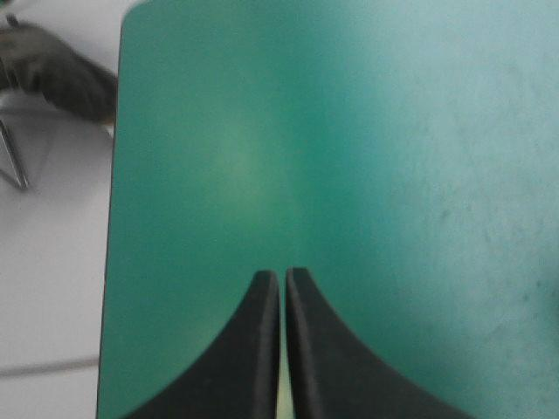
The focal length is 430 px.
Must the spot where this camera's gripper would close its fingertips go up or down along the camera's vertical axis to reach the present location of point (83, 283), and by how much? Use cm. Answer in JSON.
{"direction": "down", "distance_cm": 6.2}

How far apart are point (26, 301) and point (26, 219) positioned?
89 millimetres

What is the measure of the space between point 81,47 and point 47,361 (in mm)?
346

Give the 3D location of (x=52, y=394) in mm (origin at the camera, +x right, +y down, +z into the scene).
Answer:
(-205, 190, 401)

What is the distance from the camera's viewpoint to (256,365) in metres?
0.073

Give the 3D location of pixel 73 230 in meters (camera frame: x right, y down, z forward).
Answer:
(-0.209, 0.044, 0.451)

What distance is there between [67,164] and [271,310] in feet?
1.484

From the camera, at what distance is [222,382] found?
0.068 meters

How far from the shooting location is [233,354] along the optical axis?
7.7cm

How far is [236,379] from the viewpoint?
0.225 feet

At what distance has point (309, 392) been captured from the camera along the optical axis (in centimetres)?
6.6

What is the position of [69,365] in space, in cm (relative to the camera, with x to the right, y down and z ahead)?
(-19.0, 16.4, 40.2)

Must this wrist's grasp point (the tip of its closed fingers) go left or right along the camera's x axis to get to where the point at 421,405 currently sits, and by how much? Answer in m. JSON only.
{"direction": "right", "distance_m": 0.018}

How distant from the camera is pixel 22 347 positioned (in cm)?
42.4

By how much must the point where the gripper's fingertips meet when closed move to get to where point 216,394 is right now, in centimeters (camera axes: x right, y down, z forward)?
(-1.0, -0.1, -5.6)

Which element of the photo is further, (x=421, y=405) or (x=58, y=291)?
(x=58, y=291)

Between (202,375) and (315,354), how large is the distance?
2.0cm

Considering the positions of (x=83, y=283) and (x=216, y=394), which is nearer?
(x=216, y=394)

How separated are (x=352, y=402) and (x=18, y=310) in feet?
1.553

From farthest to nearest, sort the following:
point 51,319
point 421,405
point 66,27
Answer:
point 66,27 → point 51,319 → point 421,405

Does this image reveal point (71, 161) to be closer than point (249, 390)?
No

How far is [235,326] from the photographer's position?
87 mm

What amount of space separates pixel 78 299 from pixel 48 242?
0.251 ft

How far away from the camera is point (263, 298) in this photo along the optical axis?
3.87 inches

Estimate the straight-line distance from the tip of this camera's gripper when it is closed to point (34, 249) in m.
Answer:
0.424

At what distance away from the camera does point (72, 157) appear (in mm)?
482

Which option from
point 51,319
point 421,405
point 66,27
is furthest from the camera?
point 66,27
